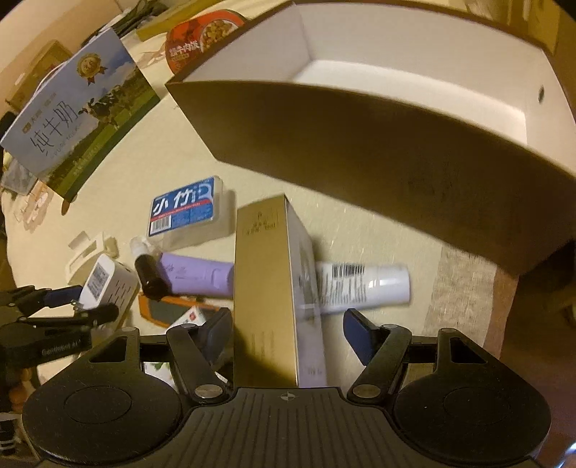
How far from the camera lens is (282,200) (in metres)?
0.152

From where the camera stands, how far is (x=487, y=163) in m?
0.105

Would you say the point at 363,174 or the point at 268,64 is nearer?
the point at 363,174

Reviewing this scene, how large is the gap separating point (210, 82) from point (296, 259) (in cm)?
14.7

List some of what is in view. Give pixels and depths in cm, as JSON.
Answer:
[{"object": "white barcode tube", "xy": [360, 284], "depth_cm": 18.2}, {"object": "milk carton case", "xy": [72, 119], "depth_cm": 31.5}, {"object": "red food bowl", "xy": [202, 40], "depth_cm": 35.4}, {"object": "large open cardboard box", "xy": [360, 162], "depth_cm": 17.3}, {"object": "upright gold box", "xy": [263, 288], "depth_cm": 13.4}]

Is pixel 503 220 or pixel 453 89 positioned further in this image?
pixel 453 89

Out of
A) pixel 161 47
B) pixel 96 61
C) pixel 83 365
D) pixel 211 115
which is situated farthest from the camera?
pixel 161 47

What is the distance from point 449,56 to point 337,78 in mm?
161

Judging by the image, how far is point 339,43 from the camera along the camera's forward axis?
0.301 meters

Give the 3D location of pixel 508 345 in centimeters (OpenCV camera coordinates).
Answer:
(18.1, 7.8, 15.4)

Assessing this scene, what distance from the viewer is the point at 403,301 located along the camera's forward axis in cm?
17.6

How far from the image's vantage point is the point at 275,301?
12.8 cm

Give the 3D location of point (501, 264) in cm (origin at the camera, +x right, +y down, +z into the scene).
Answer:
(17.3, 1.2, 16.7)

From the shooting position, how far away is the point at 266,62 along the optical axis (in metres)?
0.290

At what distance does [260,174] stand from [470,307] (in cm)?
23.4

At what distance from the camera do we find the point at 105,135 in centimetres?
38.5

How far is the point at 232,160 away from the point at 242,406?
26.8 cm

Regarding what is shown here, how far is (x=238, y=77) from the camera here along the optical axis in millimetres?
266
